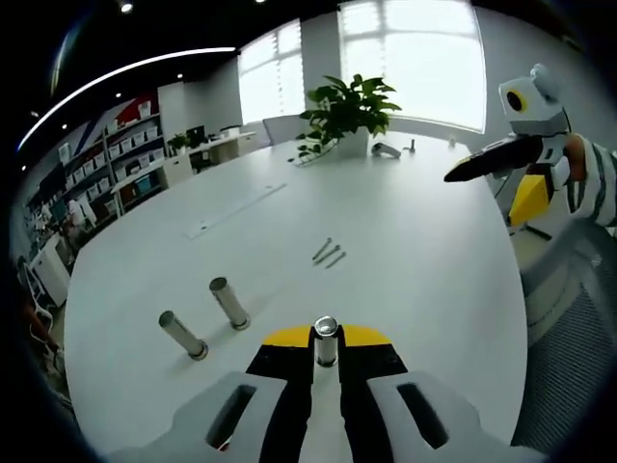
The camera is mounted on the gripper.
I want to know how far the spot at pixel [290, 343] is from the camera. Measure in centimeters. 8.5
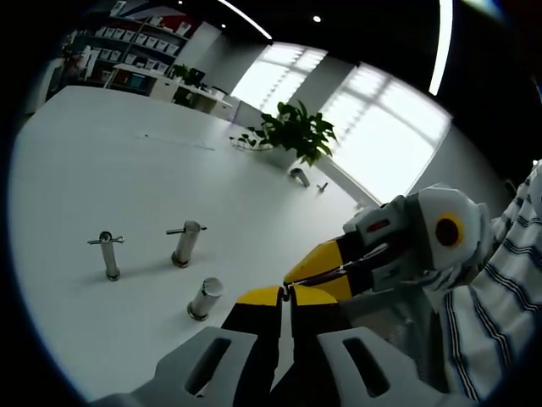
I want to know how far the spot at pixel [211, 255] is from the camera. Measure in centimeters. 24.3
